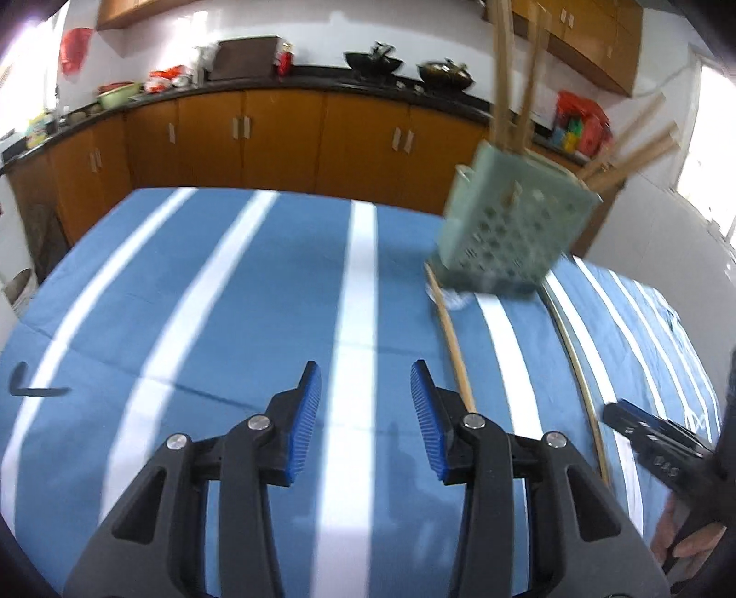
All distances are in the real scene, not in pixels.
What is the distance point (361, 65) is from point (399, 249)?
132.0 centimetres

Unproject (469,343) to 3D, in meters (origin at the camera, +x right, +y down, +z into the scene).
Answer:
(0.084, 0.035, 0.222)

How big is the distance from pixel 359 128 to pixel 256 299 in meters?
1.179

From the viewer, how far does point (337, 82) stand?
3.388 feet

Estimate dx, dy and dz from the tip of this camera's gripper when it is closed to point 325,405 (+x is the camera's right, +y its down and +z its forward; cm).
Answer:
(-2.5, 3.0, 3.4)

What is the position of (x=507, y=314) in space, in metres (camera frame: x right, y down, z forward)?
(0.140, 0.014, 0.257)

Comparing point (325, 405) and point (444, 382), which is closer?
point (325, 405)

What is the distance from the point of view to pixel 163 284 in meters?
0.203

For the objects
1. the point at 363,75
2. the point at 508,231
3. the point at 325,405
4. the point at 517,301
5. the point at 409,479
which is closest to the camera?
the point at 409,479

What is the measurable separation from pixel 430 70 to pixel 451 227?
139.9cm

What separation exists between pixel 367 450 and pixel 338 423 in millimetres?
24

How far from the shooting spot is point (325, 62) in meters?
1.235

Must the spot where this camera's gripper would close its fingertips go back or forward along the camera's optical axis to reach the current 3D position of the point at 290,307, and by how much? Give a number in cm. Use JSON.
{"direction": "forward", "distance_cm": 8.4}

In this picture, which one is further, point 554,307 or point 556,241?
point 554,307

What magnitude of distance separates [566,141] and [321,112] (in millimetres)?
1627

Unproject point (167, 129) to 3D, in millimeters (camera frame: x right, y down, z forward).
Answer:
(-1009, -863, 956)

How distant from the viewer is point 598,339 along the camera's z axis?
0.851 feet

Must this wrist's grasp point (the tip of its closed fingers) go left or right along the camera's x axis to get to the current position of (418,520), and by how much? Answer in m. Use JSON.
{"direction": "right", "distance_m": 0.029}

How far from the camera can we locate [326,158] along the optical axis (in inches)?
47.28

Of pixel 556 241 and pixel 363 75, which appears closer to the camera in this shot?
pixel 556 241

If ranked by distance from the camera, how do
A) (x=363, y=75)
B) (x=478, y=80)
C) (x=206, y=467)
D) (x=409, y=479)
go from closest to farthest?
(x=206, y=467) → (x=409, y=479) → (x=363, y=75) → (x=478, y=80)

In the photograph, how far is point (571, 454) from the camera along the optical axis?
5.6 centimetres

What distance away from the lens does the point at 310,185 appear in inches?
50.97

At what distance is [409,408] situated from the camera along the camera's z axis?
17.3cm

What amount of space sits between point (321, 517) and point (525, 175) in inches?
10.36

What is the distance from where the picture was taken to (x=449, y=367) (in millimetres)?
201

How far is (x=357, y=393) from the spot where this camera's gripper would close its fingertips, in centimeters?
5.1
